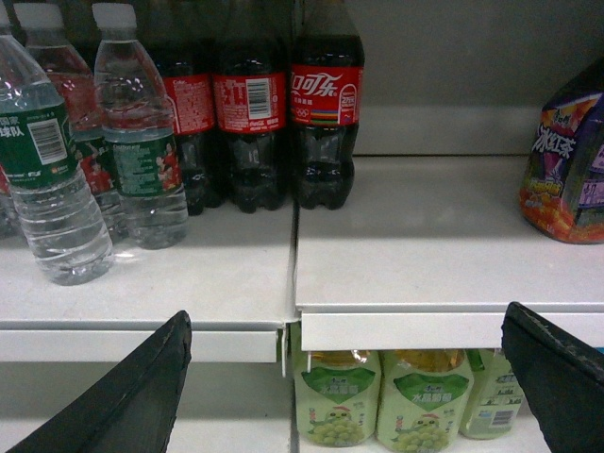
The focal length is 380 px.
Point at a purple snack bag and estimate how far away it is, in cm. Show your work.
Position in the image: (566, 160)
Edge pixels: (561, 88), (561, 241)
Size in pixels = 241 − 88 = 153 px
Physical size ≈ 15.6 cm
Depth = focal length × physical size / size in pixels = 380 × 15.6 / 153 = 38.7 cm
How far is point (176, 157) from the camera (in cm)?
37.3
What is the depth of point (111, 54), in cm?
31.4
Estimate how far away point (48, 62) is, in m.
0.317
